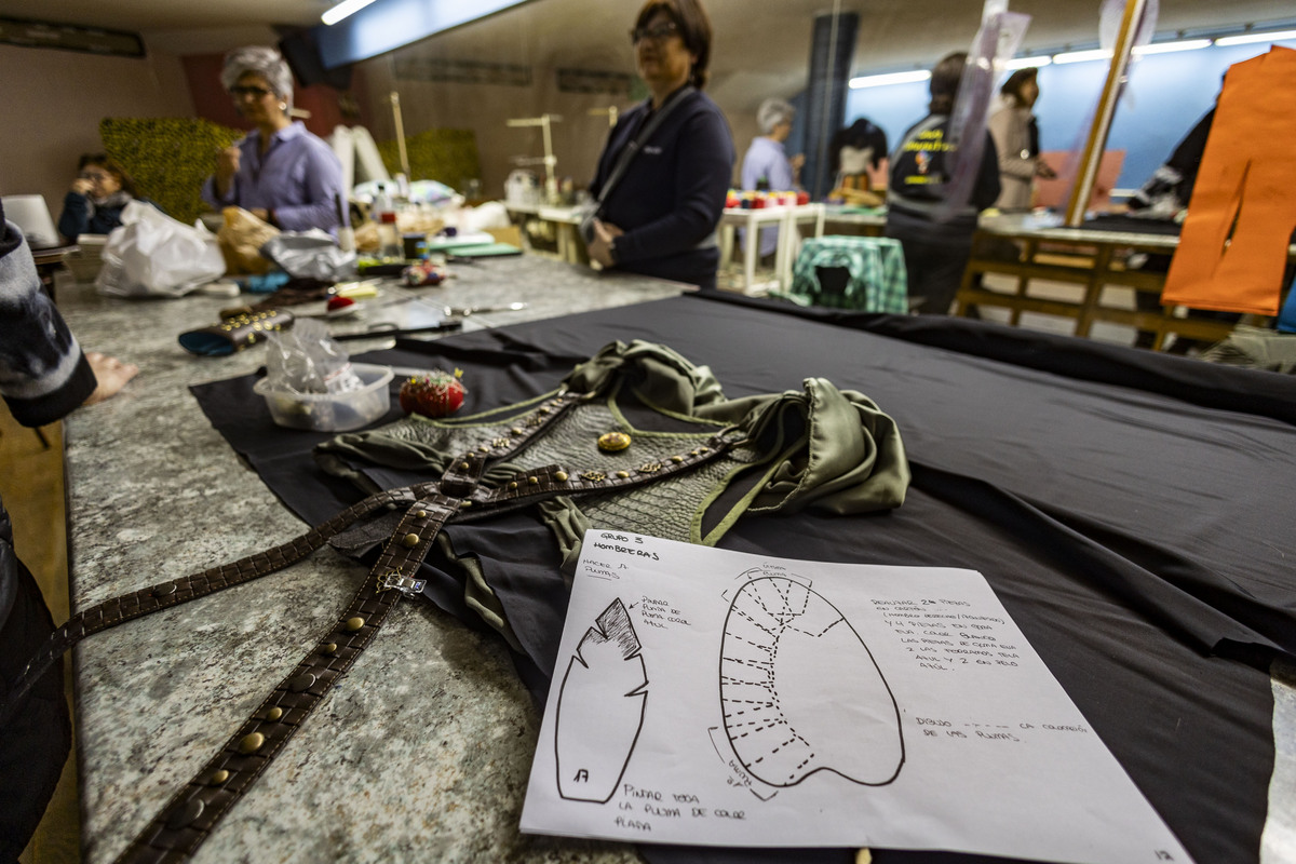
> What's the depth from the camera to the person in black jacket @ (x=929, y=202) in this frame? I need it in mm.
about 2816 mm
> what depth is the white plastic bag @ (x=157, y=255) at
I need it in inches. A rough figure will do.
about 70 in
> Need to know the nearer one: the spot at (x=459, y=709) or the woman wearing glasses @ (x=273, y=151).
the spot at (x=459, y=709)
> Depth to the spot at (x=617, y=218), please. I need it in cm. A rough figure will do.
about 191 cm
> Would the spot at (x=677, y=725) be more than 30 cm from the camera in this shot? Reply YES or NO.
YES
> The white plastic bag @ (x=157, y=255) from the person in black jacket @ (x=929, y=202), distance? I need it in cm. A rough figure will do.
about 271 cm
